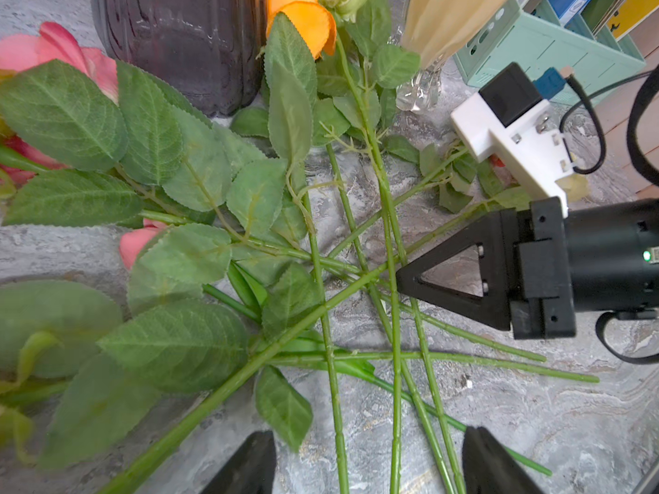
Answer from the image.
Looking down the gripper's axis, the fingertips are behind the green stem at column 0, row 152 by 8.4 centimeters.
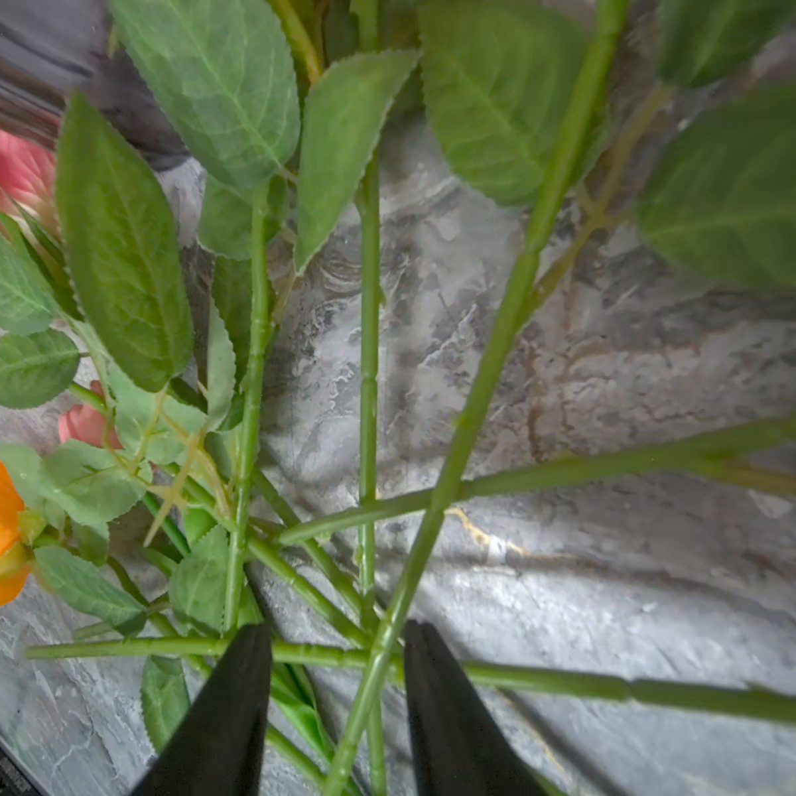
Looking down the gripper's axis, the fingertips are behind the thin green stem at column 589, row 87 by 3.7 centimeters.
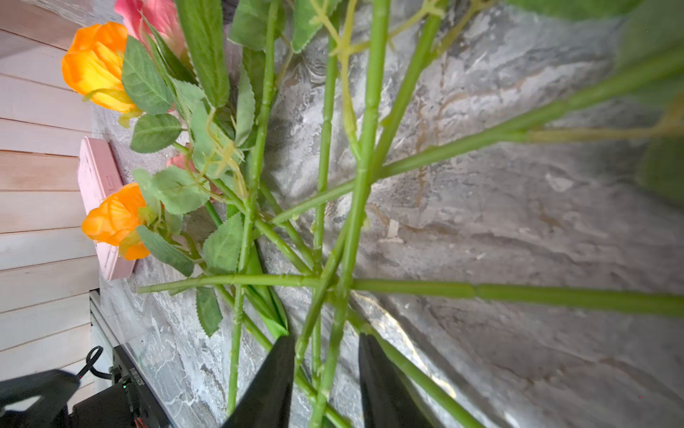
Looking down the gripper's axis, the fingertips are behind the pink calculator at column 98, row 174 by 25.1 centimeters.
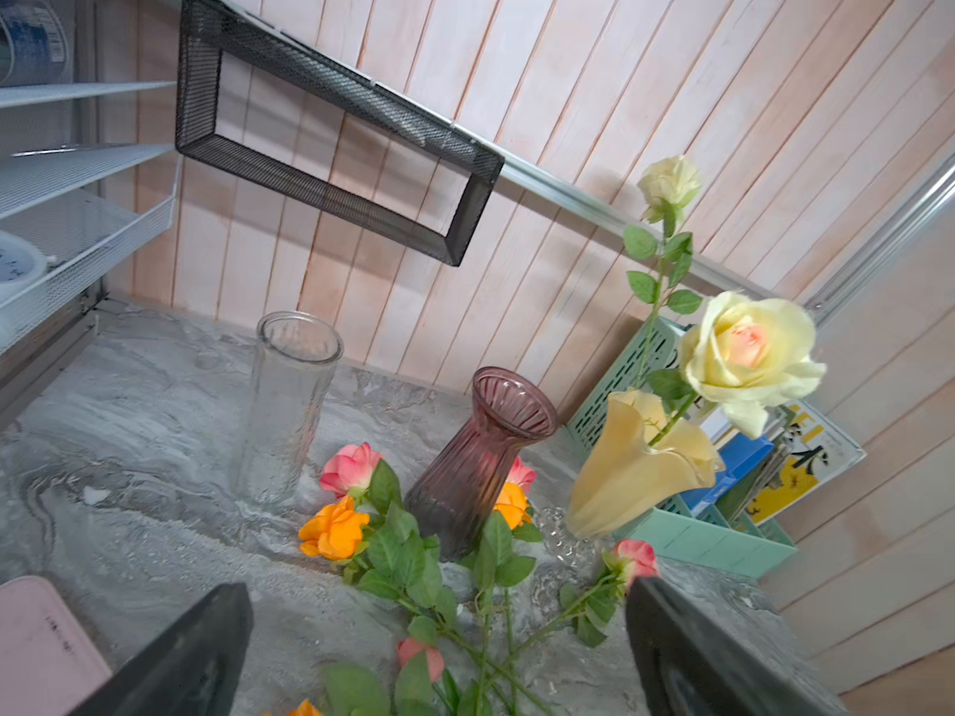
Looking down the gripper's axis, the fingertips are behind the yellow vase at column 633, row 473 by 29.5 centimeters.
